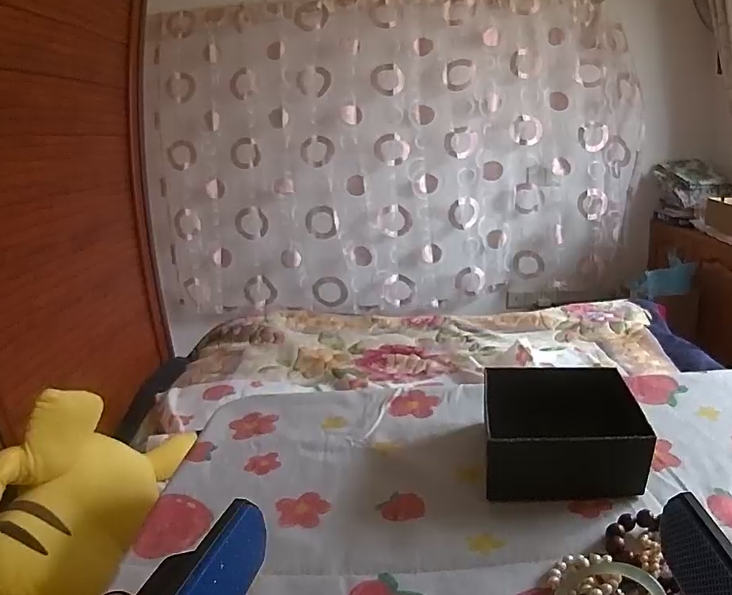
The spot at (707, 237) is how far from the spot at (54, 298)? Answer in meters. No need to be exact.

2.2m.

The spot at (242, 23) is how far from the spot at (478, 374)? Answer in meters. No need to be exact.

1.9m.

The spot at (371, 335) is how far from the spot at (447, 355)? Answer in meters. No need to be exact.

0.3m.

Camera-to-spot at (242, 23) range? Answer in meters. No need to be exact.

1.9m.

